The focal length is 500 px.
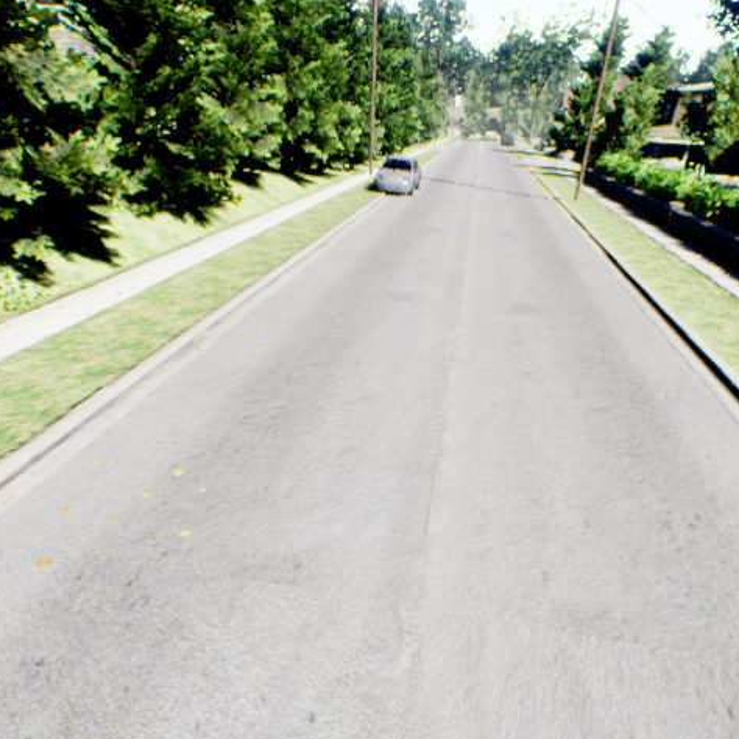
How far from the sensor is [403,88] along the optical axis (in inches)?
2052

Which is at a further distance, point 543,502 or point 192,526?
point 543,502

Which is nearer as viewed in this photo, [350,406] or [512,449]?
[512,449]

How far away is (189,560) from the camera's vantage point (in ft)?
14.3

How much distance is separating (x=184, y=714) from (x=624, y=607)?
3421 mm

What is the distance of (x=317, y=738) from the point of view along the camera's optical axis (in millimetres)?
3044

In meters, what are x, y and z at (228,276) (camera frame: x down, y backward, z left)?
(-2.09, -11.78, 3.21)

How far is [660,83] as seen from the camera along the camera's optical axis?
38248 mm

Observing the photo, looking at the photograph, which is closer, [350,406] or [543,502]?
[543,502]

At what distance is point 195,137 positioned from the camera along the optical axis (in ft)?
49.9

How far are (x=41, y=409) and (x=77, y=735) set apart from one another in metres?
4.37

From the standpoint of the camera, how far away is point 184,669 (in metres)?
3.46

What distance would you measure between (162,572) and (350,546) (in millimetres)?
1605

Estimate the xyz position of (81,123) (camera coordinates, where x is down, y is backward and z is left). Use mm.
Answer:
(-4765, -10375, 5599)

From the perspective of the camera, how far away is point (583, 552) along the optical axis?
14.7ft

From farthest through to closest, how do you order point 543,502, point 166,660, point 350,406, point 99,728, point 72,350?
point 72,350, point 350,406, point 543,502, point 166,660, point 99,728

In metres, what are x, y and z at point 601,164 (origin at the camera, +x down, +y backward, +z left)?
(-14.07, -34.66, -16.07)

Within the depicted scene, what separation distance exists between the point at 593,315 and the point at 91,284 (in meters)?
10.6

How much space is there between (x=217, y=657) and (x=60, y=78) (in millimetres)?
10527

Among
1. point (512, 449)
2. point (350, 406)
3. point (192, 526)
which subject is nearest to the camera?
point (192, 526)

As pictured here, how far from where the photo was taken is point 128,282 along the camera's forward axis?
11134 mm

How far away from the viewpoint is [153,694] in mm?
3303

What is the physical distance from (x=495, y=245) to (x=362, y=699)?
1498 centimetres
